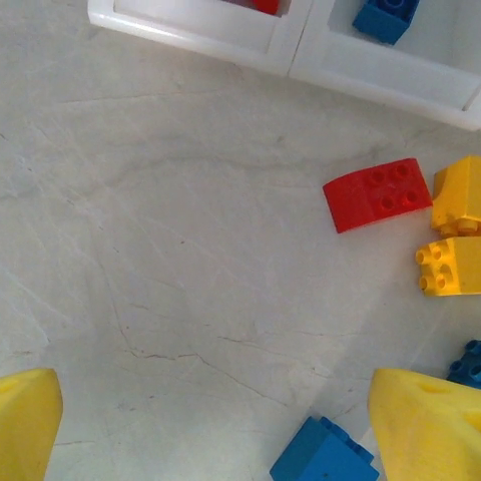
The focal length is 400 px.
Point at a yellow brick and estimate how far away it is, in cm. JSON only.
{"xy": [456, 265], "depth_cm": 21.3}
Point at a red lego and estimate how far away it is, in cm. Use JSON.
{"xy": [379, 192], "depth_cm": 23.0}
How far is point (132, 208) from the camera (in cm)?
23.6
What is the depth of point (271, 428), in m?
0.220
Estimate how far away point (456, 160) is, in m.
0.260
